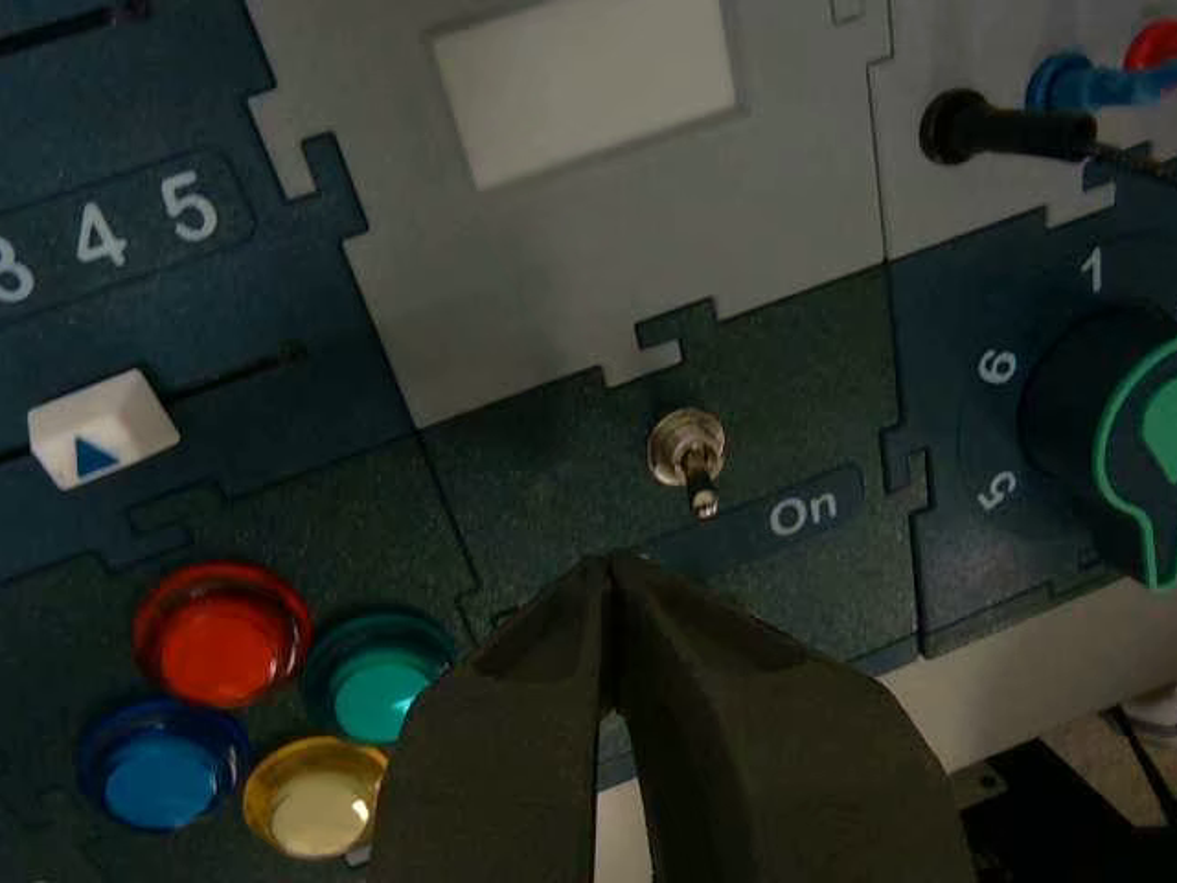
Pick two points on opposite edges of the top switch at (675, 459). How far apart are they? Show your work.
Real size: about 1.6 cm
Edges: (646, 454), (723, 467)
Size in pixels = sqrt((723 - 646)^2 + (467 - 454)^2) = 78 px
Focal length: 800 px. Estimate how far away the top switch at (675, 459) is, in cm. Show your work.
Depth = focal length * real size / size in pixels = 800 * 1.6 / 78 = 16.4 cm
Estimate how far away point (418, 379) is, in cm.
14.6
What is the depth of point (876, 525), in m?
0.185
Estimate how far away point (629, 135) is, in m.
0.138
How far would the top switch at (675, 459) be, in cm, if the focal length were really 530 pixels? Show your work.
Depth = focal length * real size / size in pixels = 530 * 1.6 / 78 = 10.9 cm
